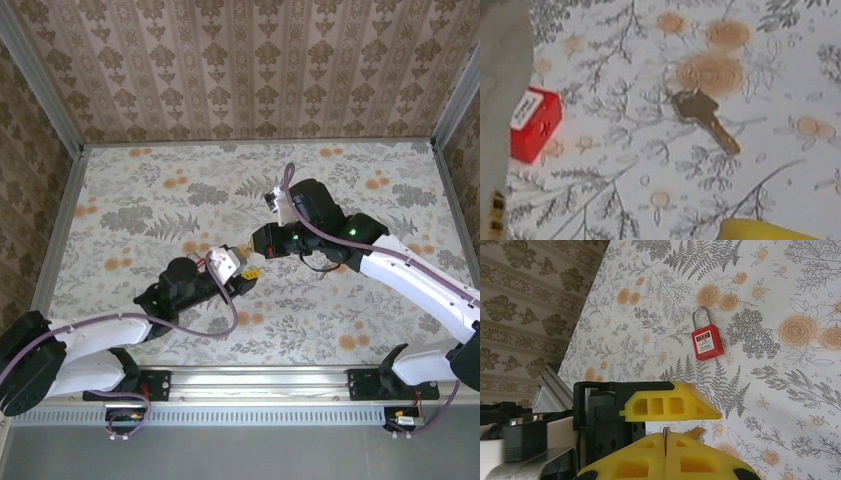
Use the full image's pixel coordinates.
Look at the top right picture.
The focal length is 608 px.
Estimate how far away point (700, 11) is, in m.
0.419
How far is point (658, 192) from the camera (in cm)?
30.4
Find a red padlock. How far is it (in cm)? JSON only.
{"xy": [533, 122], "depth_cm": 32.3}
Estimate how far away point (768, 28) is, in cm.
39.6
